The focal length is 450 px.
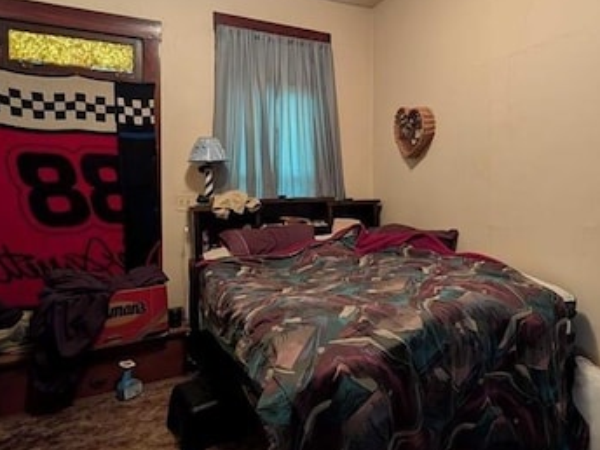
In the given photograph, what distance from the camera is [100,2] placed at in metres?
3.20

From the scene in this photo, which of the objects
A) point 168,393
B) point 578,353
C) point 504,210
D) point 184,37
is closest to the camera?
point 578,353

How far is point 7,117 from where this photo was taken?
3057 mm

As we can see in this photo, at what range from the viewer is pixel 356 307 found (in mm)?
1695

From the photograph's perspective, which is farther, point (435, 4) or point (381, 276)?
point (435, 4)

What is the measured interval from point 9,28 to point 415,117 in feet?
8.57

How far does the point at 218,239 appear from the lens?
3.39 metres

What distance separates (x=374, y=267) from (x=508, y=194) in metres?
0.86

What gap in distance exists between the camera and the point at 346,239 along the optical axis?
117 inches

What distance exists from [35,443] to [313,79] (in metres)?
2.78

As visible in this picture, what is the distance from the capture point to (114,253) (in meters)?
3.29

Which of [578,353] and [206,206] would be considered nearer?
[578,353]

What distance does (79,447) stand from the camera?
235 centimetres

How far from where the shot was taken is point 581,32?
5.99ft

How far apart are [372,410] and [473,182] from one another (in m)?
1.75

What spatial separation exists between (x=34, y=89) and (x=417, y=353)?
112 inches

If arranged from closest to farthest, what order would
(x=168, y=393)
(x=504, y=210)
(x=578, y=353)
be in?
(x=578, y=353) < (x=504, y=210) < (x=168, y=393)

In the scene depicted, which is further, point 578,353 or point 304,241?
point 304,241

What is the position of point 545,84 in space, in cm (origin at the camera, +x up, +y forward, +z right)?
(71, 205, 124)

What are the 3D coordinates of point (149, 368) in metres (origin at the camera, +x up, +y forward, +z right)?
(-0.84, 3.00, -0.85)

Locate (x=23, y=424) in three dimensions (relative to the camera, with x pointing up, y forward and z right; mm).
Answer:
(-970, 2638, -1315)

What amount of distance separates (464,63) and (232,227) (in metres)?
1.97

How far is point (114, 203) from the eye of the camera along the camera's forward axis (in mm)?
3274
